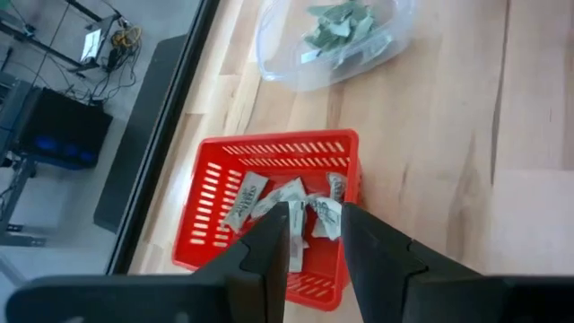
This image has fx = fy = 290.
Projected onto the approach axis, the distance from the fingertips to the red basket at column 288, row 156 comes to 5.4 inches.
The lateral offset of the red basket from the gripper fingertips is 0.5 inches left.
